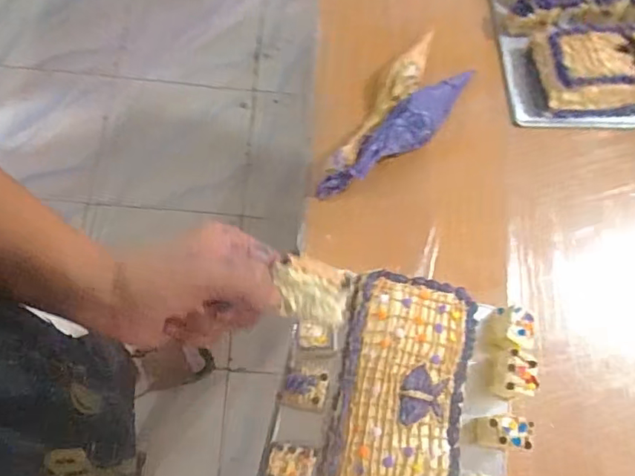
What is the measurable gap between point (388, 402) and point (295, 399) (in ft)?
0.249

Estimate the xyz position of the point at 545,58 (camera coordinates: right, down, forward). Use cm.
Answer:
(27.0, -21.3, 63.8)

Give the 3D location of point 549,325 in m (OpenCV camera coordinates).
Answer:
(0.241, 0.092, 0.554)

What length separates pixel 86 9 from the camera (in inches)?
60.82

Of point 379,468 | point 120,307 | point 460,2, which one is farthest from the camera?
point 460,2

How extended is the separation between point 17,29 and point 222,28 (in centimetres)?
58.8

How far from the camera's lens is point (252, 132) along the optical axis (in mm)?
1424

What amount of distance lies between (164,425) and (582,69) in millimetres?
1057

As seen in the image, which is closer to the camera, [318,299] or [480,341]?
[318,299]

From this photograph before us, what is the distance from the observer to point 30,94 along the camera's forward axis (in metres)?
1.410

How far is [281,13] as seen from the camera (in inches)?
63.99

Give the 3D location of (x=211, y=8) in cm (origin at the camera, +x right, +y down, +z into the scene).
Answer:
(-33.5, -72.2, 165.1)

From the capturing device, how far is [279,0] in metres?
1.618

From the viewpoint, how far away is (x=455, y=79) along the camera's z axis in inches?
24.85

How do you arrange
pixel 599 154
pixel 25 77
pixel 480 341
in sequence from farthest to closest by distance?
pixel 25 77 > pixel 599 154 > pixel 480 341

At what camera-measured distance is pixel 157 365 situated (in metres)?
1.097

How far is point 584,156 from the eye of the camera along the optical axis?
633 millimetres

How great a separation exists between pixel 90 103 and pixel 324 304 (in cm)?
136.3

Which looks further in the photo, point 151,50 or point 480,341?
point 151,50

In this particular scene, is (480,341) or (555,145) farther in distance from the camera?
(555,145)

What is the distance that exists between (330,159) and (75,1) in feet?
4.505

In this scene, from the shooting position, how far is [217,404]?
118.7 cm

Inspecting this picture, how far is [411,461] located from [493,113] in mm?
439
